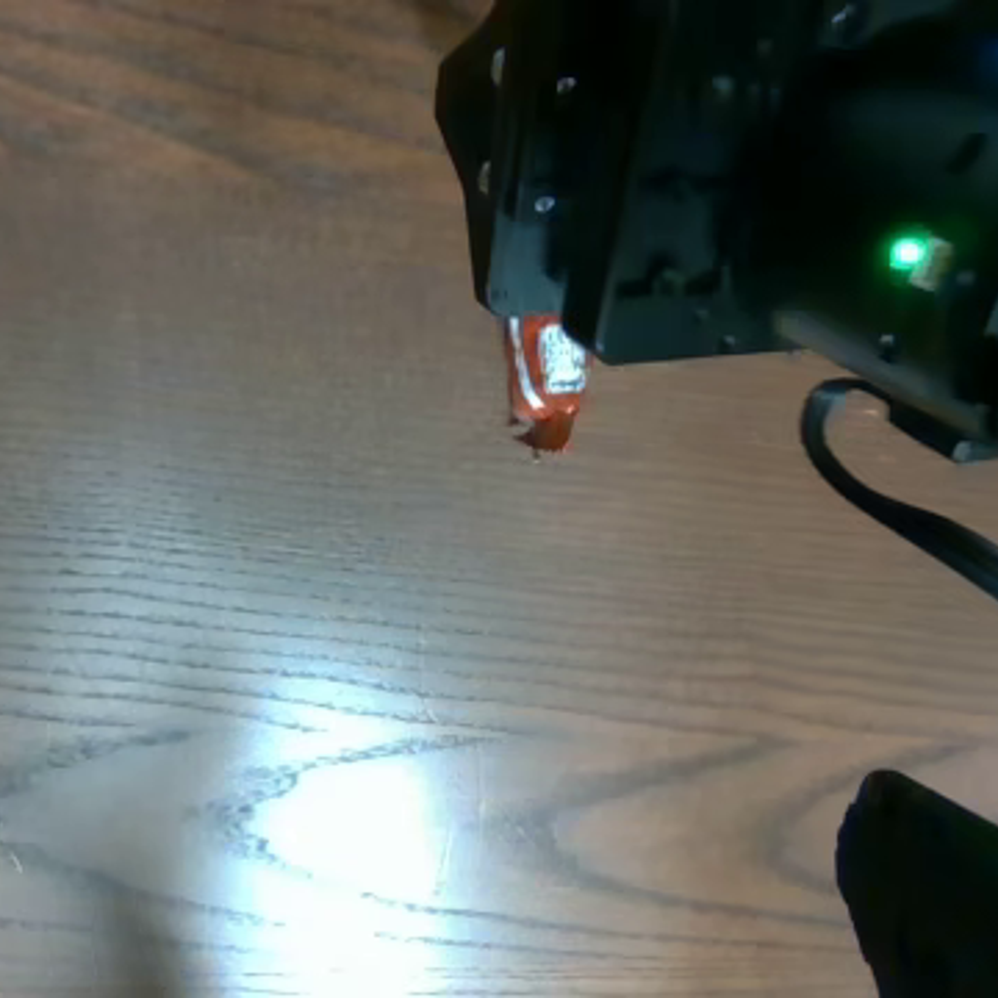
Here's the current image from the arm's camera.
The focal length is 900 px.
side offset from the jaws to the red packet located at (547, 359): Right 3.9 cm.
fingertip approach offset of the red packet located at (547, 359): 17.5 cm.
